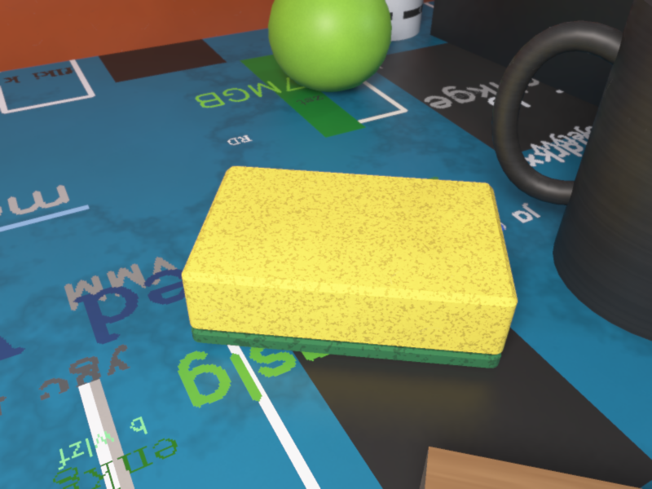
the spot at pixel (142,326) depth - 0.212 metres.
the sponge seen at (352,267) depth - 0.190 metres.
the spot at pixel (560,248) depth - 0.236 metres.
the spot at pixel (621,6) depth - 0.325 metres.
the mug seen at (608,171) depth - 0.199 metres.
